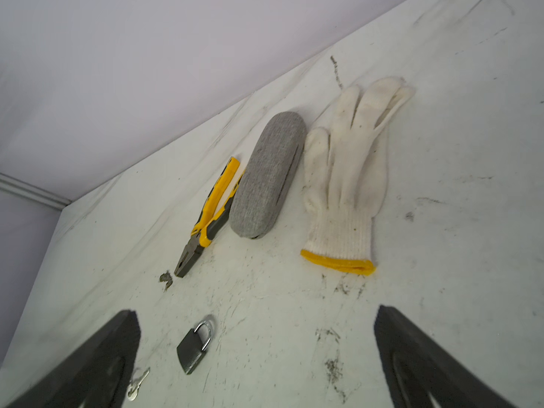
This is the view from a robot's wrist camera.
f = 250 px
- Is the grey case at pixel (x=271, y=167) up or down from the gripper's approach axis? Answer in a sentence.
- Go down.
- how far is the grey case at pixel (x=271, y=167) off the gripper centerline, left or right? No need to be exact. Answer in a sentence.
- That's 24 mm to the right.
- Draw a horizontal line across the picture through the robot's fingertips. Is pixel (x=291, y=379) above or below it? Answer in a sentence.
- Pixel (x=291, y=379) appears below the robot's fingertips in the picture.
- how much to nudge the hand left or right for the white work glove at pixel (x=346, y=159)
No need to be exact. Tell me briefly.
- 99 mm to the right or so.
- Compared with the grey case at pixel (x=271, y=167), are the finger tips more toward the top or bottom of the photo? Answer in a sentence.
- The finger tips are closer to the bottom edge than the grey case at pixel (x=271, y=167).
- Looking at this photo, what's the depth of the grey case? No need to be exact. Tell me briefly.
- 294 mm or so.
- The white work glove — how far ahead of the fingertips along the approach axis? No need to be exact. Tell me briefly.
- 178 mm.
